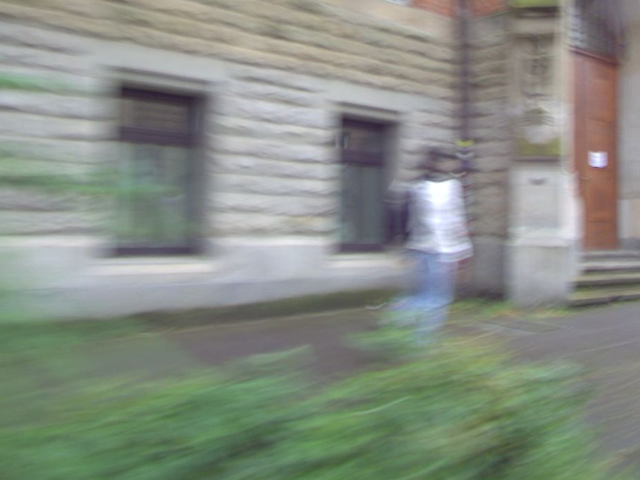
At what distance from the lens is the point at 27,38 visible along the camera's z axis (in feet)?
19.7

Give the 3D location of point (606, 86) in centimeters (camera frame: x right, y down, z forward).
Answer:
(465, -239, 1098)

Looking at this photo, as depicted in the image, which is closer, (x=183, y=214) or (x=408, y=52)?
(x=183, y=214)

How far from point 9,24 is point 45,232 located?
1.76 meters

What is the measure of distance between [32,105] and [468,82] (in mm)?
5653

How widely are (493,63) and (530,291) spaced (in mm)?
2978

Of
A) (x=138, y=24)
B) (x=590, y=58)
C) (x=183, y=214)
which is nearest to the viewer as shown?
(x=138, y=24)

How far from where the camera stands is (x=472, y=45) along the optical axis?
9.35 metres

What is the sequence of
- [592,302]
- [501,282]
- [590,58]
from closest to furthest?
1. [592,302]
2. [501,282]
3. [590,58]

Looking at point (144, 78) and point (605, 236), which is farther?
point (605, 236)

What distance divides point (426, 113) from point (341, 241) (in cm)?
202

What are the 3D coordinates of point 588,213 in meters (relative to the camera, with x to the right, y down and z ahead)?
(4.22, -0.40, 10.73)

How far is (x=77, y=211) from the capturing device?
6.32m

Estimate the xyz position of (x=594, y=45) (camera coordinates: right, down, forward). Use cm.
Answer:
(440, -301, 1083)

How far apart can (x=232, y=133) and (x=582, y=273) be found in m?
5.15

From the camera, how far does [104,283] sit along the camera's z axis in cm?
646

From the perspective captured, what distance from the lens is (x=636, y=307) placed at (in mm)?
8400

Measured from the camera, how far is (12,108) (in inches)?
235

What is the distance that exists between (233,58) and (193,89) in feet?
1.84

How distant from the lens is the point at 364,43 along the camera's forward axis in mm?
8354

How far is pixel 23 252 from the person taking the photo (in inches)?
236

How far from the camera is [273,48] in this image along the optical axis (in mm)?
7579

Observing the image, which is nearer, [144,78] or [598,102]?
[144,78]
